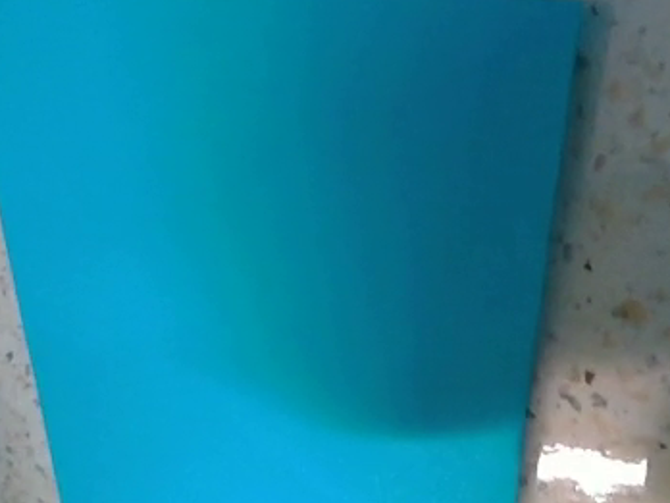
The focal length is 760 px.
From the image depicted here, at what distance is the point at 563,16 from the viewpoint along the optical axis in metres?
0.085

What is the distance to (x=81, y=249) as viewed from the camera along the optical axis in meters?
0.139

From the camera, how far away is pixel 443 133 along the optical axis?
0.097 metres

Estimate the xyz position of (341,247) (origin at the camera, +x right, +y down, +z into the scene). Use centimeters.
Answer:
(0.1, 0.0, 11.0)

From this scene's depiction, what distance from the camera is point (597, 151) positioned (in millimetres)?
88

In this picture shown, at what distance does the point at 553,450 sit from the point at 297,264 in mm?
46

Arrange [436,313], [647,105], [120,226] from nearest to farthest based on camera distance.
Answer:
[647,105]
[436,313]
[120,226]

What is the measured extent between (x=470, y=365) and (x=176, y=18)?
65mm

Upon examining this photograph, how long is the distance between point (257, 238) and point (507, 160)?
0.138ft

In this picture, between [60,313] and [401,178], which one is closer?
[401,178]

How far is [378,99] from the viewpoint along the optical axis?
10.0 centimetres

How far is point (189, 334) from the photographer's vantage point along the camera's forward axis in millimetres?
131

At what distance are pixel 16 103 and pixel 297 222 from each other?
57 millimetres

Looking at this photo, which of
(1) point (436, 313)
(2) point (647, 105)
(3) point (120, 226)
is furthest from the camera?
(3) point (120, 226)

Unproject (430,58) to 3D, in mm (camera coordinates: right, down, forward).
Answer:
(12, -24, 95)

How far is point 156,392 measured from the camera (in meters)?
0.141

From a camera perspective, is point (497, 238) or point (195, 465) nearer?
point (497, 238)

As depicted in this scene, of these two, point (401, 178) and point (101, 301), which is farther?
point (101, 301)

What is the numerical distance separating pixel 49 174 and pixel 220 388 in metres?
0.047

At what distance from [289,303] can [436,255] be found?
2.7 centimetres

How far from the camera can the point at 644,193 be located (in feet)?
0.284

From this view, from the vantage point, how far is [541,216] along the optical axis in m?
0.094

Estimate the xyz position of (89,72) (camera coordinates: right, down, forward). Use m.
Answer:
(-0.038, -0.028, 0.126)
